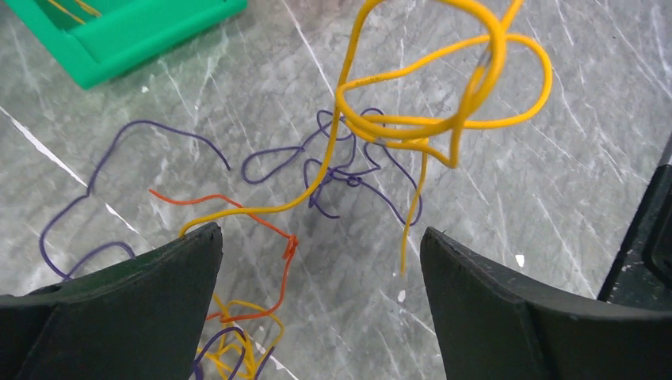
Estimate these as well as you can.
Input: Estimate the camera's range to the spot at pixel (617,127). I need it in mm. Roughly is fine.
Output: 337
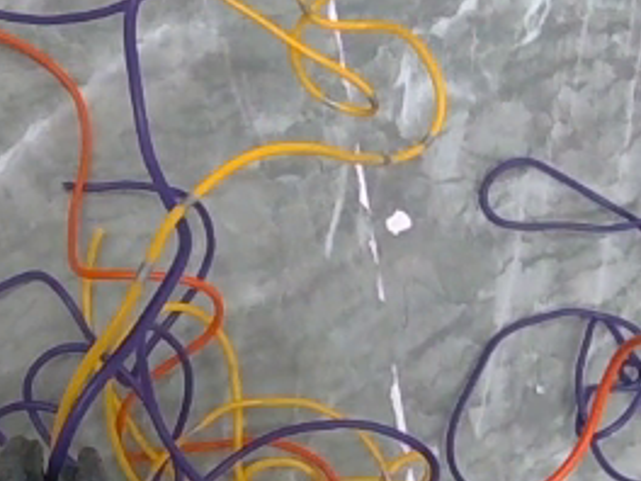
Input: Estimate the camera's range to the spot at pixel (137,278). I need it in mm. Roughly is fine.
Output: 254
